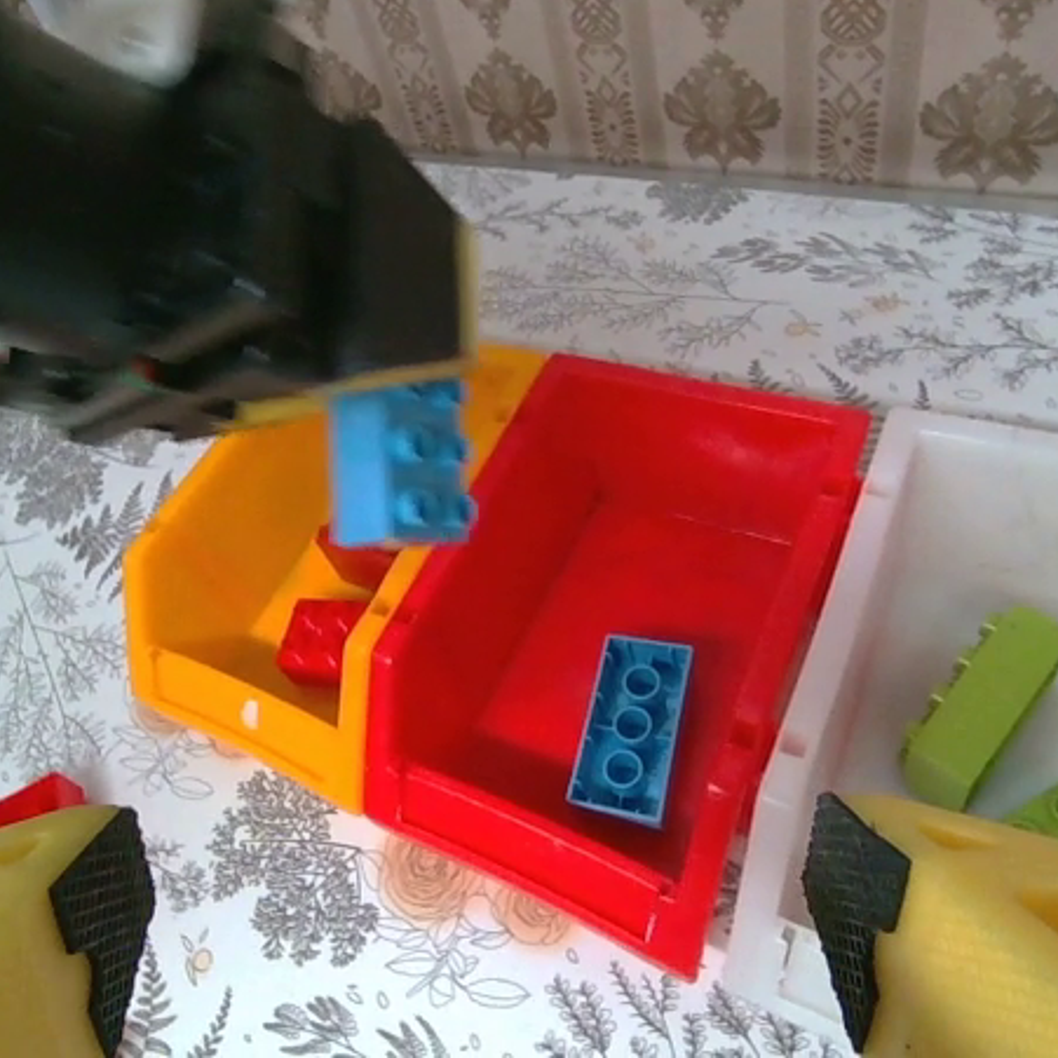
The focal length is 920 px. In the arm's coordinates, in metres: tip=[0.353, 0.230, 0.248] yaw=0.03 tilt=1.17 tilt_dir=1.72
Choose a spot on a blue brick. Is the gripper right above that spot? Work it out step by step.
Blue brick: pixel (402, 460)
Going straight down, the gripper lands: below the image
Offset right in the image ≈ -0.033 m
Offset up in the image ≈ 0.119 m
Image right, in the arm's axes = (cos(yaw), sin(yaw)) = (cos(0.03), sin(0.03)) = (1.000, 0.030)
Image up, in the arm's axes = (-sin(yaw), cos(yaw)) = (-0.030, 1.000)
Move = offset right · image right + offset up · image up = -0.033 · (1.000, 0.030) + 0.119 · (-0.030, 1.000) = (-0.037, 0.118) m
New position = tip + move = (0.353, 0.230) + (-0.037, 0.118) = (0.316, 0.348) m
Distance to move = √((-0.037)² + 0.118²) = 0.124 m
Lined up (within 0.02 m)? 0.124 ≥ 0.02, so no
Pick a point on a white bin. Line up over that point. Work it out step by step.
White bin: pixel (1023, 496)
Going straight down, the gripper lands: below the image
Offset right in the image ≈ 0.137 m
Offset up in the image ≈ 0.152 m
Image right, in the arm's axes = (cos(yaw), sin(yaw)) = (cos(0.03), sin(0.03)) = (1.000, 0.030)
Image up, in the arm's axes = (-sin(yaw), cos(yaw)) = (-0.030, 1.000)
Move = offset right · image right + offset up · image up = 0.137 · (1.000, 0.030) + 0.152 · (-0.030, 1.000) = (0.132, 0.156) m
New position = tip + move = (0.353, 0.230) + (0.132, 0.156) = (0.485, 0.386) m
Distance to move = √(0.132² + 0.156²) = 0.204 m
Lined up to begin with (within 0.02 m)? 0.204 ≥ 0.02, so no
